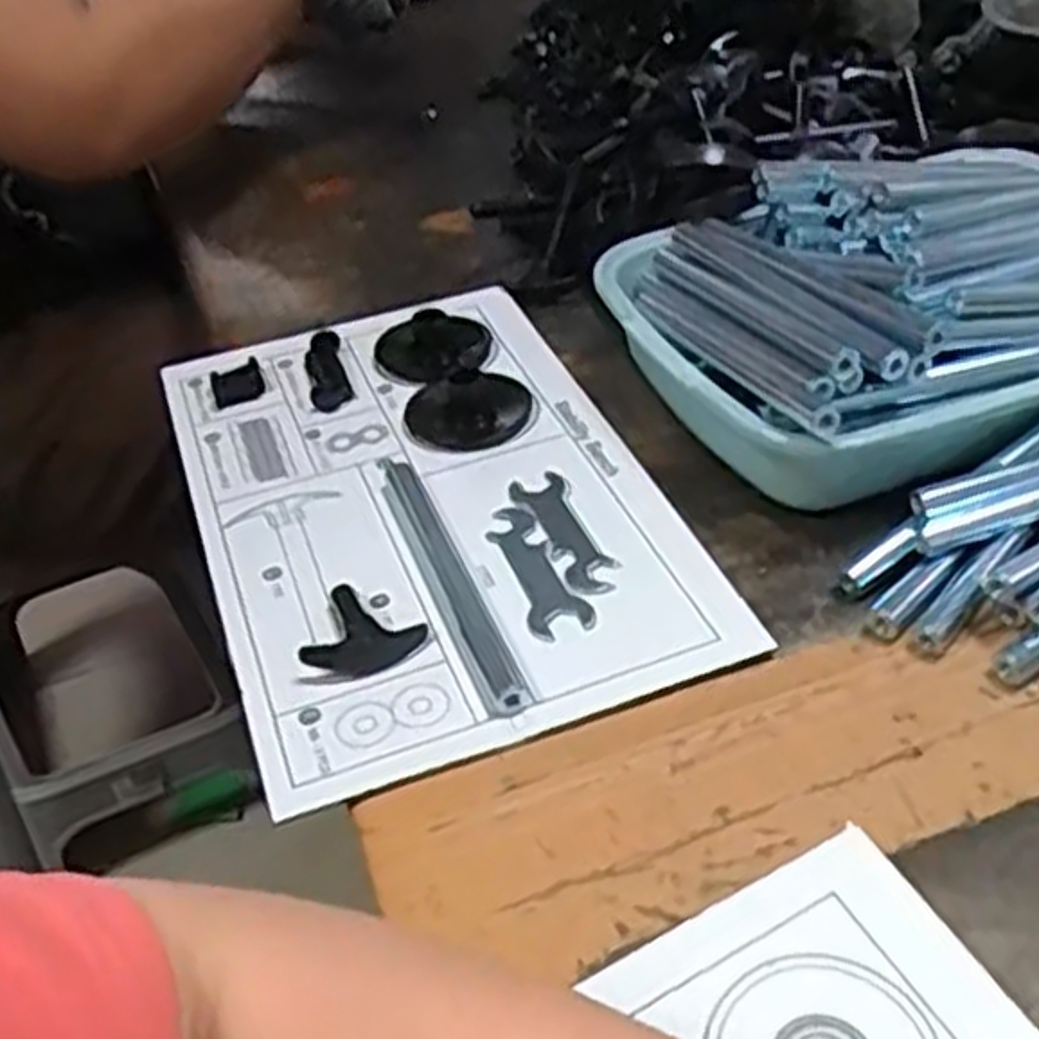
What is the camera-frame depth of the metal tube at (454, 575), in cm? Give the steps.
Opposite edges: (390, 460), (516, 714)
Real size across the view ≈ 13.2 cm
Size in the image = √((516 − 390)² + (714 − 460)²) = 284 px
Focal length ≈ 1170 px
Depth = focal length × real size ÷ size in the image = 1170 × 13.2 ÷ 284 = 54.4 cm
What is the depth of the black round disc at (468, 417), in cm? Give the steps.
Opposite edges: (412, 437), (528, 389)
Real size across the view ≈ 6.9 cm
Size in the image = √((528 − 412)² + (437 − 389)²) = 126 px
Depth = focal length × real size ÷ size in the image = 1170 × 6.9 ÷ 126 = 64.1 cm
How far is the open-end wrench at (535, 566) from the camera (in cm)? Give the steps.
Opposite edges: (506, 507), (586, 631)
Real size across the view ≈ 7.0 cm
Size in the image = √((586 − 506)² + (631 − 507)²) = 148 px
Depth = focal length × real size ÷ size in the image = 1170 × 7.0 ÷ 148 = 55.3 cm
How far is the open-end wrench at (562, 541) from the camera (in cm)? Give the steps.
Opposite edges: (520, 484), (597, 594)
Real size across the view ≈ 6.6 cm
Size in the image = √((597 − 520)² + (594 − 484)²) = 134 px
Depth = focal length × real size ÷ size in the image = 1170 × 6.6 ÷ 134 = 57.6 cm
